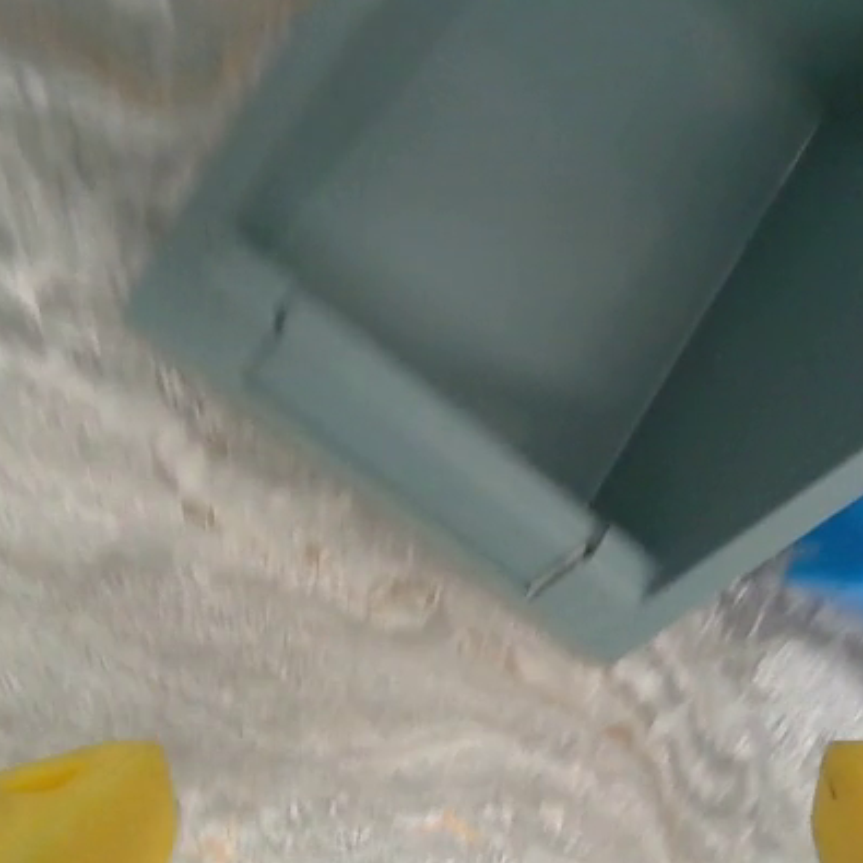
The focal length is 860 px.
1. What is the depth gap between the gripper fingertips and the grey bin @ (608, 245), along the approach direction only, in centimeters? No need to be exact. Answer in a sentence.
The remaining forward travel before the fingers are even with the grey bin @ (608, 245) is 23 cm.
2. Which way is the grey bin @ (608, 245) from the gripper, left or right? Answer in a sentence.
The lateral correction needed for the grey bin @ (608, 245) is to the right.
